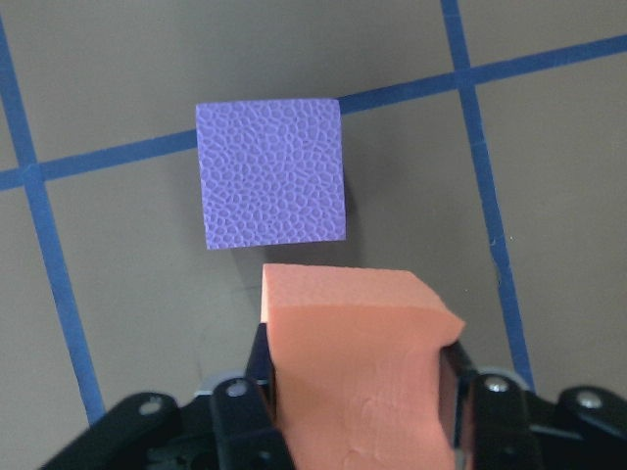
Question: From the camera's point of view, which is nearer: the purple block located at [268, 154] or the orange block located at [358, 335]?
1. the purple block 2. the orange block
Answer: 2.

